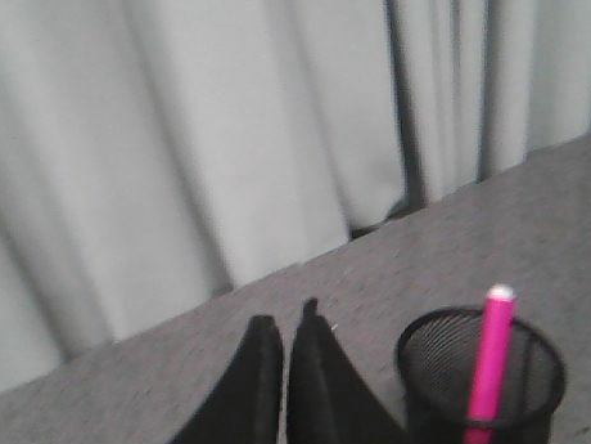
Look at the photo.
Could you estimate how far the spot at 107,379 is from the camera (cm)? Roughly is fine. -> I'd say 50 centimeters.
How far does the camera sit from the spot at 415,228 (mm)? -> It's roughly 634 millimeters from the lens.
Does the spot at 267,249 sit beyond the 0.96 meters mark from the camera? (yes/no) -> No
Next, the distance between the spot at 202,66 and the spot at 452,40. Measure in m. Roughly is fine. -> roughly 0.28 meters
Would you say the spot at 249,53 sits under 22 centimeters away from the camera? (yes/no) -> No
